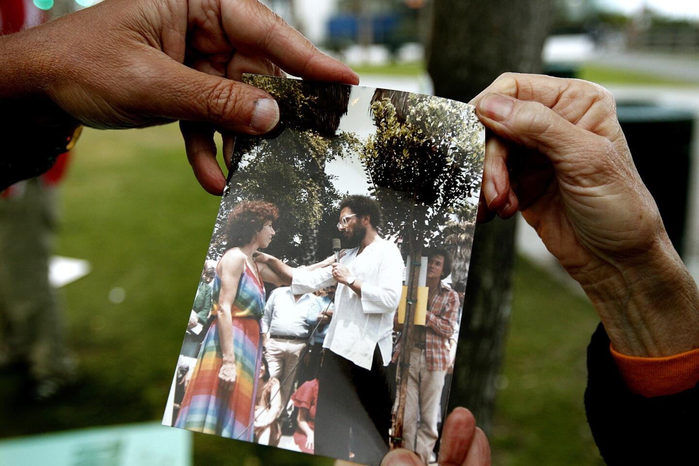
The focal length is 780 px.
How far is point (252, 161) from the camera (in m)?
1.356
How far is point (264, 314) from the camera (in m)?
1.266
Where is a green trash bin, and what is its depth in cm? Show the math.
Pixel: (661, 158)
Opposite edges: (646, 102), (681, 254)
Span in the image = √((681 − 646)² + (254 − 102)²) = 156 px
Physical span ≈ 70.0 cm
Distance = focal length × physical span ÷ span in the image = 780 × 70.0 ÷ 156 = 350.0 cm
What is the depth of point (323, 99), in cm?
134.6
